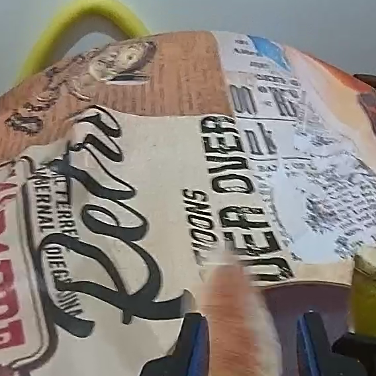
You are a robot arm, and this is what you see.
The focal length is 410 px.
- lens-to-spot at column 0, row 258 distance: 26 cm
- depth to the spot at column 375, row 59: 156 cm
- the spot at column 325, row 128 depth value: 47 cm
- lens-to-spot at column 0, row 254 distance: 26 cm
